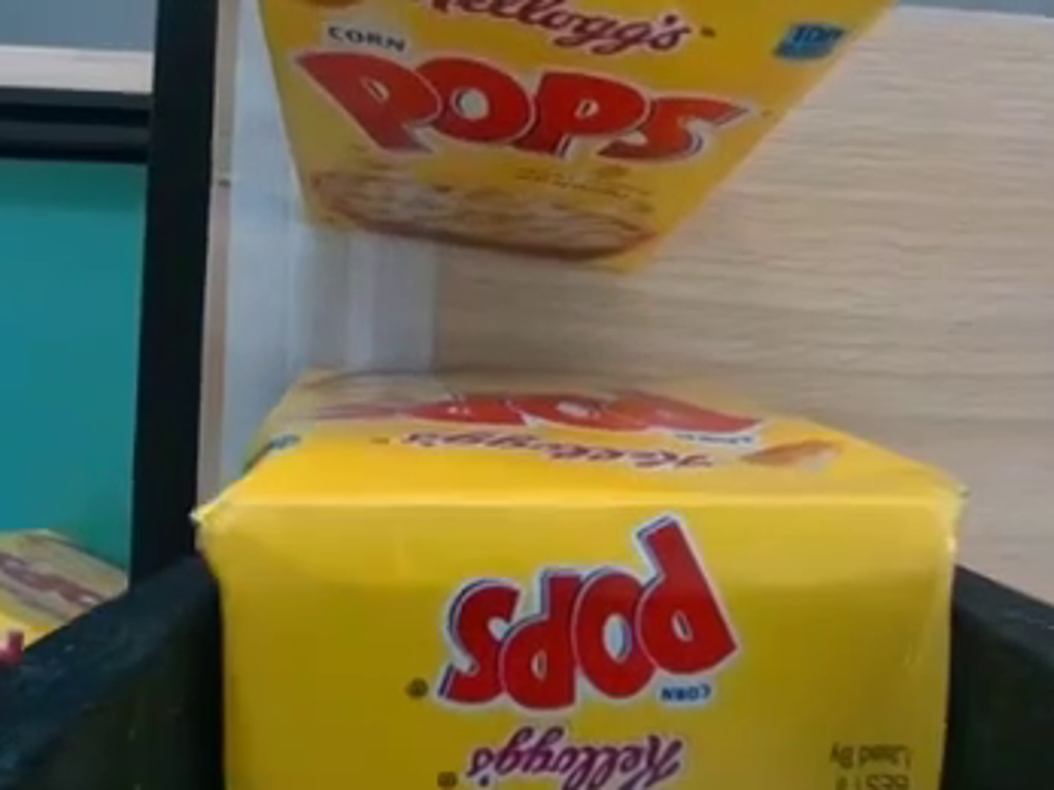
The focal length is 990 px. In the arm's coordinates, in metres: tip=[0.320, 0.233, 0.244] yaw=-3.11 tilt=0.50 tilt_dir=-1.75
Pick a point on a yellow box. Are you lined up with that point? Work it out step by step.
Yellow box: pixel (587, 654)
Where the gripper would land: (560, 576)
Offset right in the image: about -0.002 m
Offset up in the image: about -0.006 m
Image right, in the arm's axes = (cos(yaw), sin(yaw)) = (cos(-3.11), sin(-3.11)) = (-1.000, -0.032)
Image up, in the arm's axes = (-sin(yaw), cos(yaw)) = (0.032, -1.000)
Move = offset right * image right + offset up * image up = -0.002 * (-1.000, -0.032) + (-0.006) * (0.032, -1.000) = (0.002, 0.006) m
New position = tip + move = (0.320, 0.233) + (0.002, 0.006) = (0.322, 0.239) m
Length of the move = sqrt(0.002^2 + 0.006^2) = 0.006 m
Lined up (within 0.02 m)? 0.006 < 0.02, so yes
